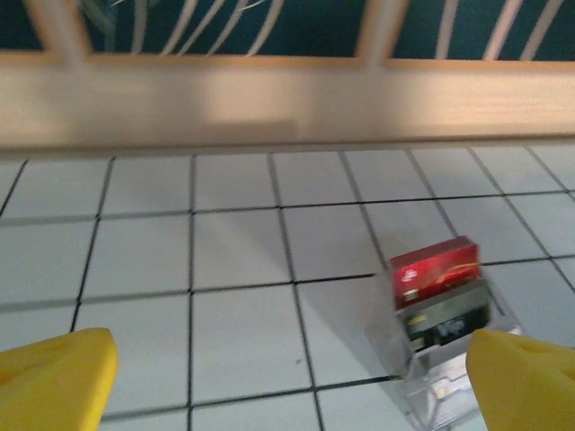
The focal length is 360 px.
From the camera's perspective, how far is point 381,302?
0.299 metres

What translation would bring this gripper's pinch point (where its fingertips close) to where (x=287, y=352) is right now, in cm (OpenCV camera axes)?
(0.0, 8.3, 21.5)

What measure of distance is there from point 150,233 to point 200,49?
21.6 cm

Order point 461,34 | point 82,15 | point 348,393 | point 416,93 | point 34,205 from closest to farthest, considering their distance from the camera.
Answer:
point 348,393 → point 82,15 → point 34,205 → point 461,34 → point 416,93

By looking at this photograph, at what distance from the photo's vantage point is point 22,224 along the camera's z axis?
36.9cm

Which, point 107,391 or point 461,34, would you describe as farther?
point 461,34

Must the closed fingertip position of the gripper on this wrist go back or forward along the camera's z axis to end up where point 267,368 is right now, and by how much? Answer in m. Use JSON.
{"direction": "forward", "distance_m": 0.204}

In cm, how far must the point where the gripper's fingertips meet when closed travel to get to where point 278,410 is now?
21.9

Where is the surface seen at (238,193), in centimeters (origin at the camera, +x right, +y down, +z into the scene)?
(-5.6, -2.9, 42.5)

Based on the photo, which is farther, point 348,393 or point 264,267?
point 264,267

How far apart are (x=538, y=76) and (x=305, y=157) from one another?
355 millimetres

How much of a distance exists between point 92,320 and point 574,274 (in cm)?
49.8

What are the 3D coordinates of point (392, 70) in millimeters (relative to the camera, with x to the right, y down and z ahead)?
(138, -191, 459)

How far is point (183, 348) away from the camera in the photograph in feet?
0.992

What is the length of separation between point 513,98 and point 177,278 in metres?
0.532

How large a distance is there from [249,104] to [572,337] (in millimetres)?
436

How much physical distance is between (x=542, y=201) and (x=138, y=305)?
0.504m

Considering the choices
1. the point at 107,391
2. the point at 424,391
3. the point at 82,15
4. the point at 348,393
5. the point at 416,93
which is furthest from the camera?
the point at 416,93

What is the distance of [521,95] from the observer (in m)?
0.519

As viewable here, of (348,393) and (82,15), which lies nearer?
(348,393)

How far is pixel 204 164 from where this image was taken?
17.81 inches

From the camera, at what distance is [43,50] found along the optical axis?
378mm

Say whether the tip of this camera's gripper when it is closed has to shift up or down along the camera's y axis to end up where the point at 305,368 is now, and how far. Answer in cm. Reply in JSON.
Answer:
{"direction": "down", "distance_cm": 9.4}

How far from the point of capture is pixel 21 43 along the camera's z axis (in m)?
0.370

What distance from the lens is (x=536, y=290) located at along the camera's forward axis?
0.373 meters

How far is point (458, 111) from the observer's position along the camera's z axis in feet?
1.717

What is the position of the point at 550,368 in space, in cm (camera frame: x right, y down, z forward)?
(5.2, 3.0, 6.9)
